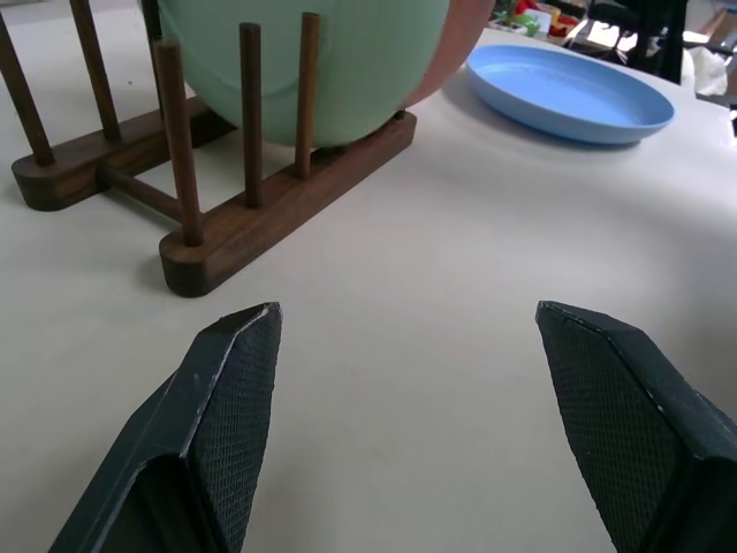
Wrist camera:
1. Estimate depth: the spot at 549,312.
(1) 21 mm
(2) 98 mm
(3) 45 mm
(2)
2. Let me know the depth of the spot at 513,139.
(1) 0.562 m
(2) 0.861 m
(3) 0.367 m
(3)
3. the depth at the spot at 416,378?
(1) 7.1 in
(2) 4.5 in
(1)
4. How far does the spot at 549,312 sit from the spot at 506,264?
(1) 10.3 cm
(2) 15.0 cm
(2)
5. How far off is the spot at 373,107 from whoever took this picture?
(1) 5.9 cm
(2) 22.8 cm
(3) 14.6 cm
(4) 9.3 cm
(2)
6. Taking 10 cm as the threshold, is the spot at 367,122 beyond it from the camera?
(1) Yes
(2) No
(1)
